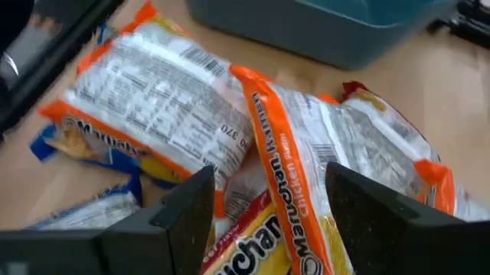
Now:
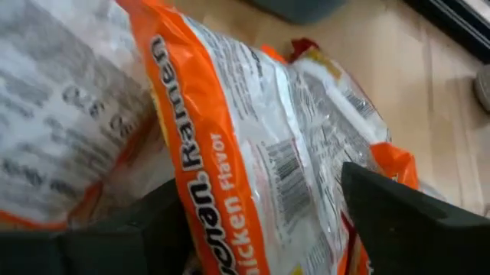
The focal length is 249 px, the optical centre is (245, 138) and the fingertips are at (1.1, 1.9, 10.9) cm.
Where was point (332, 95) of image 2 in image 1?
[377, 125]
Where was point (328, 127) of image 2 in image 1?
[375, 148]
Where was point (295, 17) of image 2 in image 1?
[346, 66]
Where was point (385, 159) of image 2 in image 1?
[425, 172]
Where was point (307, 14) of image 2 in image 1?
[354, 63]
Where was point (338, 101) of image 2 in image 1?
[383, 129]
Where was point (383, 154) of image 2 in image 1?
[424, 168]
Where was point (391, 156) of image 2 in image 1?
[431, 169]
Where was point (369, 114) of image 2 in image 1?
[413, 139]
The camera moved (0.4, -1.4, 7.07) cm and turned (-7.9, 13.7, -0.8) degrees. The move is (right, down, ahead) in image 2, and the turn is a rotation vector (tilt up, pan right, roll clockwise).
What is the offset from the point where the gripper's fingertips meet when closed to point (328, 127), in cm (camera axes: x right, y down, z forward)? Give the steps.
Match in image 1: (375, 148)
Lens distortion: small
Corrected for the turn = (375, 148) rotated by (7.9, -13.7, 0.8) degrees = (307, 115)
Disparity in x = 307 - 328 = -21 px
Pixels from centre = 307 - 245 = 62 px
Depth = (focal length * move right - pixels from centre * move ahead) / disparity = (249 * 0.4 - 62 * 7.07) / (-21) = (99.6 - 438.34) / (-21) = -338.74 / (-21) = 16.1 cm
Right of the camera = (x - centre x) * depth / focal length = (328 - 245) * 16.1 / 249 = 5.4 cm
Down from the camera = (y - centre y) * depth / focal length = (127 - 138) * 16.1 / 249 = -0.7 cm
From the fingertips = (right, down, depth) - fingertips = (5.4, -0.7, 16.1) - (1.1, 1.9, 10.9) = (4.3, -2.6, 5.2) cm
Would the fingertips close on that exact spot? no
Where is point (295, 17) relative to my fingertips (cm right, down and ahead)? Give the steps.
Match in image 1: (346, 66)
Lens distortion: small
Corrected for the turn = (346, 66) rotated by (7.9, -13.7, 0.8) degrees = (286, 34)
Disparity in y = 34 - 17 = 17 px
Pixels from centre = 34 - 138 = -104 px
Depth = (focal length * move down - pixels from centre * move ahead) / disparity = (249 * (-1.4) - (-104) * 7.07) / 17 = (-348.6 - (-735.28)) / 17 = 386.68 / 17 = 22.7 cm
Right of the camera = (x - centre x) * depth / focal length = (295 - 245) * 22.7 / 249 = 4.6 cm
Down from the camera = (y - centre y) * depth / focal length = (17 - 138) * 22.7 / 249 = -11.0 cm
From the fingertips = (right, down, depth) - fingertips = (4.6, -11.0, 22.7) - (1.1, 1.9, 10.9) = (3.5, -12.9, 11.8) cm
Would the fingertips close on that exact spot? no
